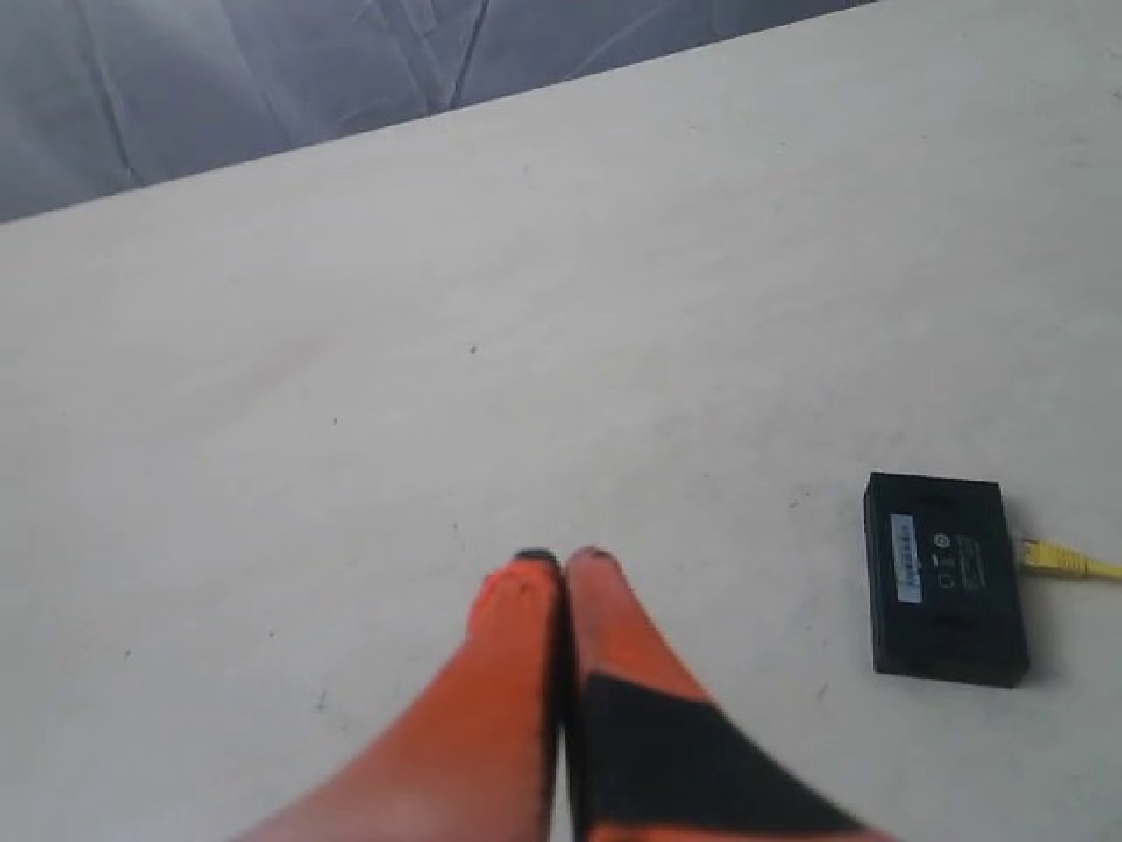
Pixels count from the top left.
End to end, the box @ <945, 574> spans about 8 centimetres.
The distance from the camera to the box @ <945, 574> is 35 centimetres.
